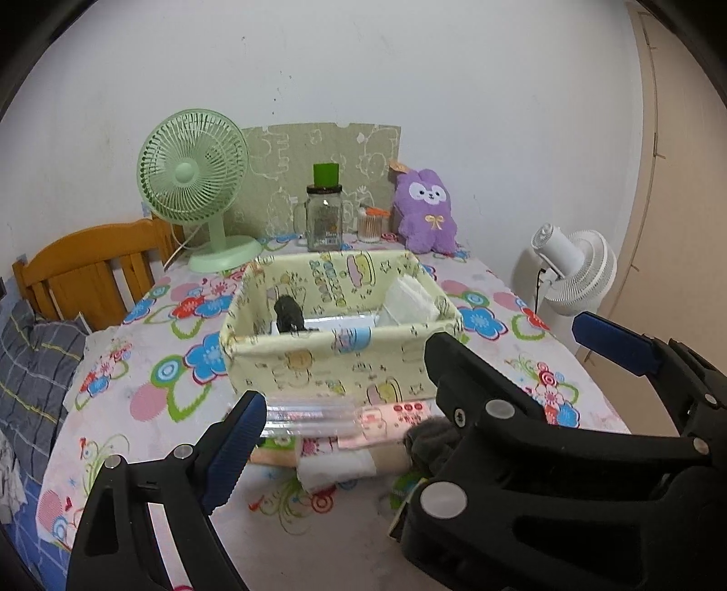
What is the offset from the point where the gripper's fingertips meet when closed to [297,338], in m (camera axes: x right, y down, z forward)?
(-0.048, -0.020, 0.062)

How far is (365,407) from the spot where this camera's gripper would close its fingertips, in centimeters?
13.1

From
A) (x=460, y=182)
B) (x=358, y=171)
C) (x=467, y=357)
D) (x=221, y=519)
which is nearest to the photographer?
(x=467, y=357)

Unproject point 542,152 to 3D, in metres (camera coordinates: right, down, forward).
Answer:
(0.539, -0.506, 0.619)

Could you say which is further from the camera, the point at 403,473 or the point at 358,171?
the point at 358,171

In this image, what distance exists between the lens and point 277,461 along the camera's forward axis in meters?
0.184

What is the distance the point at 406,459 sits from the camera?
8.18 inches

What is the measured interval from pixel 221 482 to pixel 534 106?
97.1 cm

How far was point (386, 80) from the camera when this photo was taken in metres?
0.481

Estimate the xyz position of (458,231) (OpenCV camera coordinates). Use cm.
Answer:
(26.3, -24.6, 74.4)

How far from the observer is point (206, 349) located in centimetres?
31.6

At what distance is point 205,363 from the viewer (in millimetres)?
297

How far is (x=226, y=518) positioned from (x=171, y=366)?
0.690ft

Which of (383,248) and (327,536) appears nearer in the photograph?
(327,536)

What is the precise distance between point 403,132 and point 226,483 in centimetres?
71.9

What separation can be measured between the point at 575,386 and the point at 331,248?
1.622ft

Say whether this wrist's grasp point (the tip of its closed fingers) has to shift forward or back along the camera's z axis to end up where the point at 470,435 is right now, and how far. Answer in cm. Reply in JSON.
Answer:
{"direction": "back", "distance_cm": 7.9}

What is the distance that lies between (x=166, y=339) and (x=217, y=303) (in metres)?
0.106

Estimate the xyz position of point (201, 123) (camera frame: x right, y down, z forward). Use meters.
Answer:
(-0.264, -0.311, 0.310)

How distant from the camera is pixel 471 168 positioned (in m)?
0.639

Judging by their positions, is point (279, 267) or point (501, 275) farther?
point (501, 275)

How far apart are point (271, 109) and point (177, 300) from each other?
0.465 meters

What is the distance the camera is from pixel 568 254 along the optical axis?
2.035ft

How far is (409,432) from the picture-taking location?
213mm

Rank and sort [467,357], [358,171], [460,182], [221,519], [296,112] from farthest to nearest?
1. [460,182]
2. [358,171]
3. [296,112]
4. [221,519]
5. [467,357]

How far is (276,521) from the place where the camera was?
165 mm

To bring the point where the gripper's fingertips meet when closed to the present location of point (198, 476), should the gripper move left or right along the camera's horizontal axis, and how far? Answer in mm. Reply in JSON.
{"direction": "left", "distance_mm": 48}
